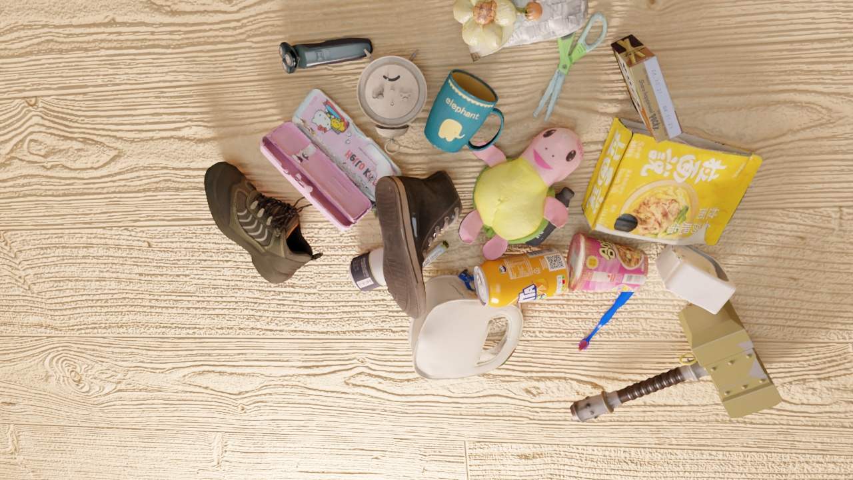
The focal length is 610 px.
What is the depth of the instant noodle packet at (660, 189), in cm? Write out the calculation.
Edge pixels: (594, 168), (738, 205)
Real size across the view ≈ 22.5 cm
Size in the image = √((738 − 594)² + (205 − 168)²) = 149 px
Depth = focal length × real size ÷ size in the image = 610 × 22.5 ÷ 149 = 92.1 cm
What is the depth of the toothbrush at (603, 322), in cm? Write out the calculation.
Edge pixels: (629, 291), (578, 349)
Real size across the view ≈ 13.4 cm
Size in the image = √((629 − 578)² + (349 − 291)²) = 77 px
Depth = focal length × real size ÷ size in the image = 610 × 13.4 ÷ 77 = 106.2 cm
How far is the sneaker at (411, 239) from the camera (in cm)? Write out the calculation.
Edge pixels: (402, 176), (417, 318)
Real size across the view ≈ 22.9 cm
Size in the image = √((417 − 402)² + (318 − 176)²) = 143 px
Depth = focal length × real size ÷ size in the image = 610 × 22.9 ÷ 143 = 97.7 cm
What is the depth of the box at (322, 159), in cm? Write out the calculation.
Edge pixels: (284, 122), (370, 209)
Real size across the view ≈ 19.8 cm
Size in the image = √((370 − 284)² + (209 − 122)²) = 122 px
Depth = focal length × real size ÷ size in the image = 610 × 19.8 ÷ 122 = 99.0 cm
